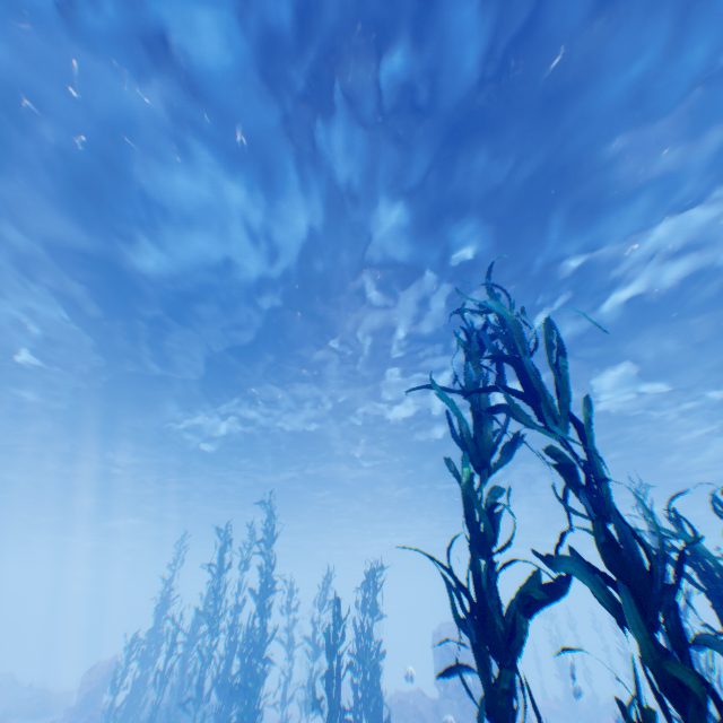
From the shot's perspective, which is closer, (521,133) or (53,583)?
(521,133)

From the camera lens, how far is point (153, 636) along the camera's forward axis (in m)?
15.3

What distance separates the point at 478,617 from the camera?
3.26m

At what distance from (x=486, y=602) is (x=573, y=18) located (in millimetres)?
9698

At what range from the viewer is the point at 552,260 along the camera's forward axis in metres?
10.9

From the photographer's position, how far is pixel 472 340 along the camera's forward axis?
4.86 metres

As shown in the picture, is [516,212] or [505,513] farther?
[505,513]

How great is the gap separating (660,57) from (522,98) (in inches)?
101

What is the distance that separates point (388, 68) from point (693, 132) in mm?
7053

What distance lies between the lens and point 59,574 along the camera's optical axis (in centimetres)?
6391

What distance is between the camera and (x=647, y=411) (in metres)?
17.6

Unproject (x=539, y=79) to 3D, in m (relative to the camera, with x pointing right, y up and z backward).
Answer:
(3.68, 5.83, -7.48)

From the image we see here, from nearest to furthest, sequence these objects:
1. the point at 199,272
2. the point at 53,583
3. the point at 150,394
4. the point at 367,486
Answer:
the point at 199,272 < the point at 150,394 < the point at 367,486 < the point at 53,583

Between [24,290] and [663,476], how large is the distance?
114ft

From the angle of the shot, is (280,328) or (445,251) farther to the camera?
(280,328)

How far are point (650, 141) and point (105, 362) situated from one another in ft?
63.9

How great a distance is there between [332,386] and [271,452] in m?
8.31

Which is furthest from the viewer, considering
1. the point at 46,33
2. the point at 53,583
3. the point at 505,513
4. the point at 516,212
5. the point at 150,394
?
the point at 53,583

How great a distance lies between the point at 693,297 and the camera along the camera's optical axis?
39.2ft

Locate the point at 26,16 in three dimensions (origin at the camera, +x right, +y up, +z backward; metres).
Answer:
(-6.37, 6.56, -6.87)

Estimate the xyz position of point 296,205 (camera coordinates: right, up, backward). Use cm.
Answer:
(-174, 420, -970)

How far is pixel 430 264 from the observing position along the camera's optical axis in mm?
11125

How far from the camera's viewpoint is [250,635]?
11844mm
